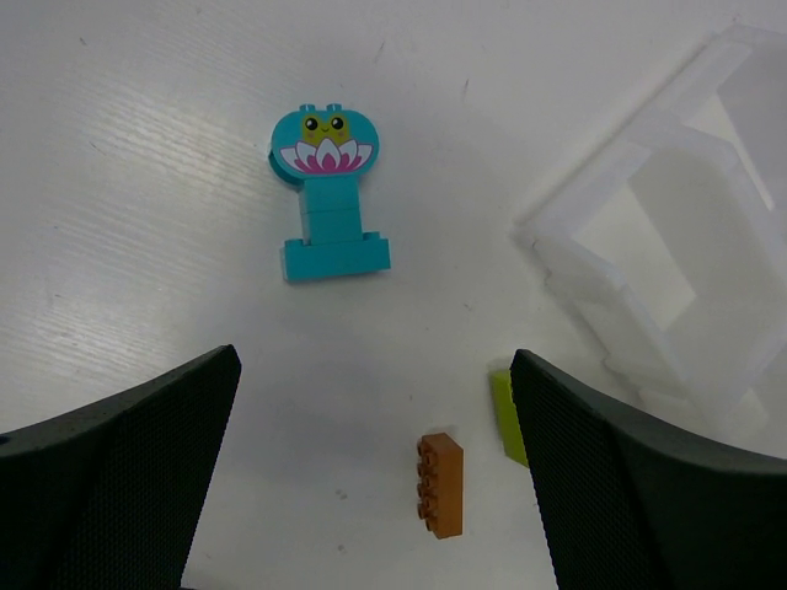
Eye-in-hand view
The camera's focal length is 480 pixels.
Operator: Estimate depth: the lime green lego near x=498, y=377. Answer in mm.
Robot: 358 millimetres.
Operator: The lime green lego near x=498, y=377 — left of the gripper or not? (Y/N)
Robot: N.
